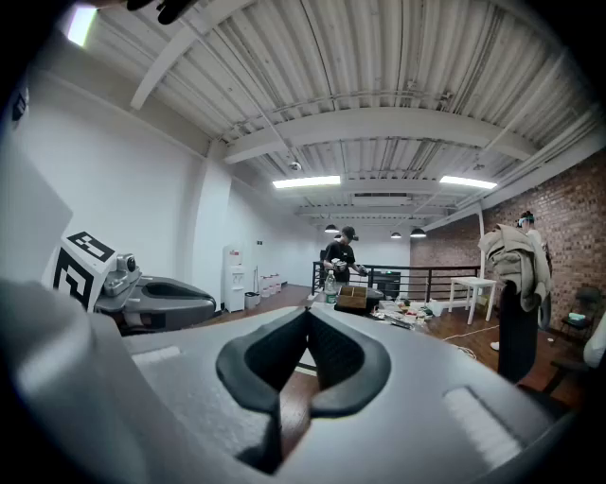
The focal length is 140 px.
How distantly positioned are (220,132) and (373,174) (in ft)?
10.011

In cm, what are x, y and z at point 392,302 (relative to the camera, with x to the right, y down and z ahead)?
(69.6, 52.0, 100.2)

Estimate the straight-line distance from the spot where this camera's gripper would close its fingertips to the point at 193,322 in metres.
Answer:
0.128

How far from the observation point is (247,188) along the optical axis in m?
2.973

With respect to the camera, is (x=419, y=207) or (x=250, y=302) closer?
(x=250, y=302)

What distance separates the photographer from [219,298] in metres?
2.135

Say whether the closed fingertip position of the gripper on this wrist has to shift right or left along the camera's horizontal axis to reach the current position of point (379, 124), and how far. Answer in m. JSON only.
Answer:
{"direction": "right", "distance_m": 0.820}

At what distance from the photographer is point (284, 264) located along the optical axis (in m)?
4.538

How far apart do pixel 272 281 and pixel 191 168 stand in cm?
306.7

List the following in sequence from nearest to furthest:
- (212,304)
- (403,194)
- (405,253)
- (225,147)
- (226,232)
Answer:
1. (212,304)
2. (225,147)
3. (226,232)
4. (403,194)
5. (405,253)

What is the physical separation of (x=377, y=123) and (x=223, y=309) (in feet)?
11.987

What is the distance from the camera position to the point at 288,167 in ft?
9.275

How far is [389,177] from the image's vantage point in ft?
9.251

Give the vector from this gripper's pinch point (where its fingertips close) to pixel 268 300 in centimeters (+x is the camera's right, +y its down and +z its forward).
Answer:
(-90.8, 139.8, 306.6)

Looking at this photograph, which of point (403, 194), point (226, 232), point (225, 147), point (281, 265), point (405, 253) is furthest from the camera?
point (405, 253)

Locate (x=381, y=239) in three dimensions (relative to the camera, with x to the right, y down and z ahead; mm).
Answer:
(3039, 13, 5446)

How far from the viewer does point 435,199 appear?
315.4 centimetres

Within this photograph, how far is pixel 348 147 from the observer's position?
6.860 ft

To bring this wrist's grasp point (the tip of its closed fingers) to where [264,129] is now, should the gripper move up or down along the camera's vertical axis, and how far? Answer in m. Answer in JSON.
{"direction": "up", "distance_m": 1.665}

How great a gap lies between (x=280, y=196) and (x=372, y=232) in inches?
158.18

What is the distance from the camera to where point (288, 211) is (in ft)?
15.171

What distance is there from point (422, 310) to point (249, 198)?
436.0 centimetres

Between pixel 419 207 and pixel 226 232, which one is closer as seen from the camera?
pixel 226 232

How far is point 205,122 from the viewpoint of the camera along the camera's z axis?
4.850 ft

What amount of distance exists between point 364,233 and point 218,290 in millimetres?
5428

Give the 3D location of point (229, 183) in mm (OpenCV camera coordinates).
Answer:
(-1343, -967, 2206)

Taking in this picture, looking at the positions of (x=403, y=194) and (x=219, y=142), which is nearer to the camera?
(x=219, y=142)
